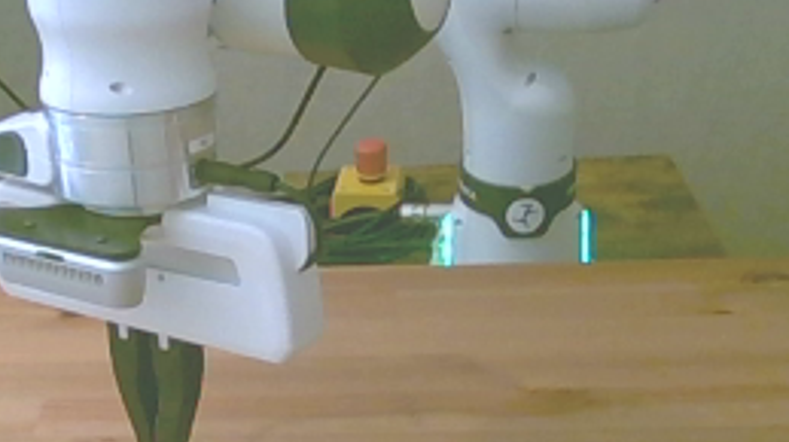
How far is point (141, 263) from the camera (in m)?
0.618
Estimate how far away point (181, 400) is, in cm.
67.3
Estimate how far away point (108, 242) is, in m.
0.627
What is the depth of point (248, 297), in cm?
59.1
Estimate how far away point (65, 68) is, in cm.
55.8
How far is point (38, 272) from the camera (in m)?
0.659
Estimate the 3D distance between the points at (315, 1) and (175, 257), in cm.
14.4
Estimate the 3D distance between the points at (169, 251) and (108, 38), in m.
0.113
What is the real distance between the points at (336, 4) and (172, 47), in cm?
7.9
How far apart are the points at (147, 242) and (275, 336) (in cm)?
8.5
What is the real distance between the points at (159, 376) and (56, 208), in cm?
10.5
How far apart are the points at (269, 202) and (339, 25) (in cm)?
9.0
